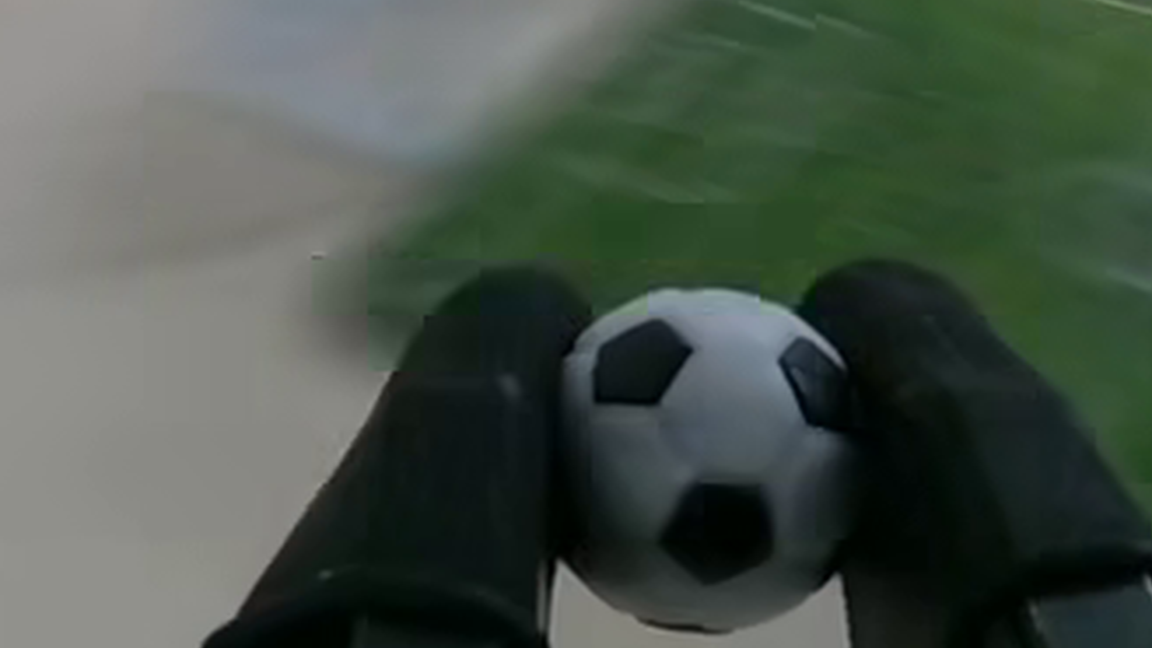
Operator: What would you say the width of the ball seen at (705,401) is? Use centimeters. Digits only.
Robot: 1.7
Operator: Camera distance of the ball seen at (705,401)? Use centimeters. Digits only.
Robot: 8.1
